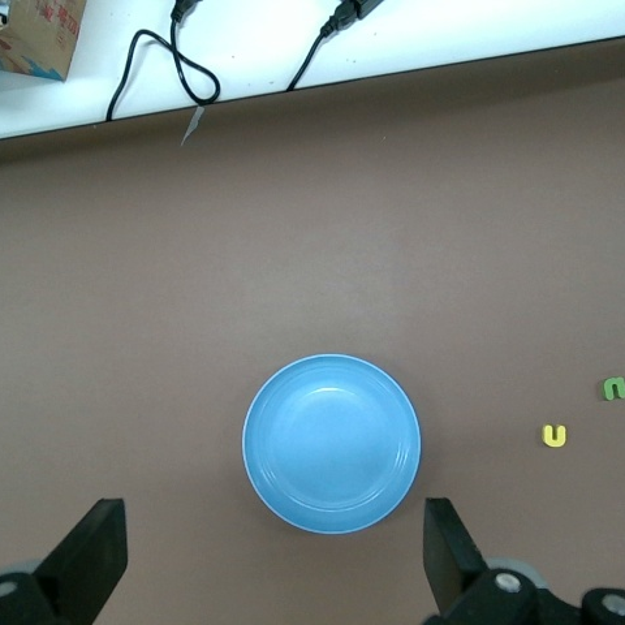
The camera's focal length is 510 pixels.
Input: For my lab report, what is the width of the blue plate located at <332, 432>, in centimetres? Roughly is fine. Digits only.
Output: 20
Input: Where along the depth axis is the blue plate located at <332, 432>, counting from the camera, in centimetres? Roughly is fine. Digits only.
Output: 58
